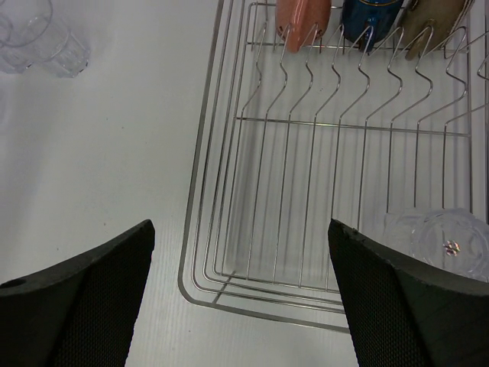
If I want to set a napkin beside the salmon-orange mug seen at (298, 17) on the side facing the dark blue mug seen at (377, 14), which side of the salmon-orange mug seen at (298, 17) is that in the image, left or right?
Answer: Right.
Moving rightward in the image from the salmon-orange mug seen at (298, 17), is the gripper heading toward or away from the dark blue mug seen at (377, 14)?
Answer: Toward.
